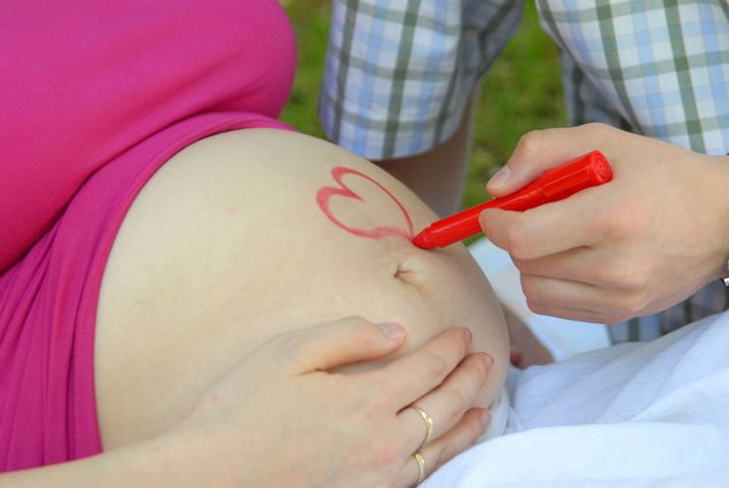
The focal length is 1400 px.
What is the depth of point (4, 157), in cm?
82.5
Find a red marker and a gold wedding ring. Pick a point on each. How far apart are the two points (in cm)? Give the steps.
Red marker: pixel (521, 199), depth: about 80.5 cm
Gold wedding ring: pixel (427, 424), depth: about 76.4 cm
Gap in the image plane: about 13.6 cm
Depth gap = 80.5 - 76.4 = 4.1 cm
Total distance = sqrt(gap in the image plane^2 + depth gap^2) = sqrt(13.6^2 + 4.1^2) = 14.2 cm
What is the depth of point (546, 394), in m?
0.898
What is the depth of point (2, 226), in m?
0.835
